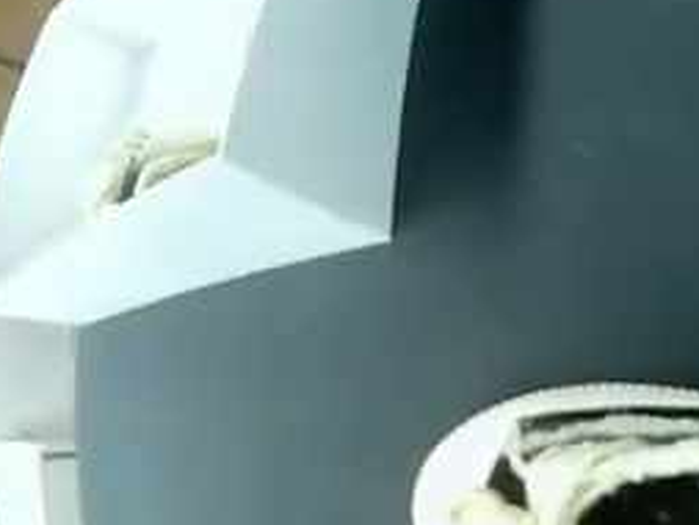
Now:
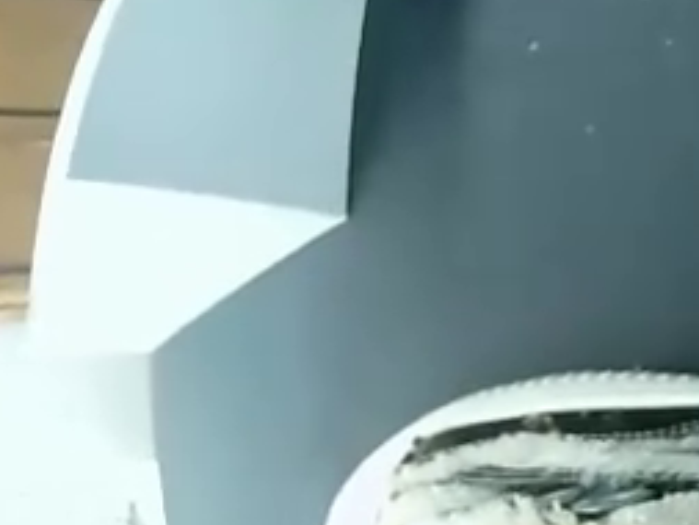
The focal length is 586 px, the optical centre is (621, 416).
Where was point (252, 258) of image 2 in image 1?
[275, 251]
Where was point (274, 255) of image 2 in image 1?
[296, 252]
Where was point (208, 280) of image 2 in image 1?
[215, 263]
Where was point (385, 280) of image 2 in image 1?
[429, 295]
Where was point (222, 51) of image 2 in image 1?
[322, 67]
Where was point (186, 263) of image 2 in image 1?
[216, 246]
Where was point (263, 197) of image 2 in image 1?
[340, 208]
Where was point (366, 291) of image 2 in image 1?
[406, 300]
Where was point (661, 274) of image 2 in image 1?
[666, 325]
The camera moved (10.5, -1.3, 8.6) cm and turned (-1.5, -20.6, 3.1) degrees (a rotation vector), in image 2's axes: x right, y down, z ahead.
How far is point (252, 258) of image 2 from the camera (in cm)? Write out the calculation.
In image 1: (275, 251)
Lens distortion: too large to triangulate
Depth by eye ≈ 26.5 cm
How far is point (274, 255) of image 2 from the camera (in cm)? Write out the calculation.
In image 1: (296, 252)
Lens distortion: too large to triangulate
Depth by eye ≈ 26.9 cm
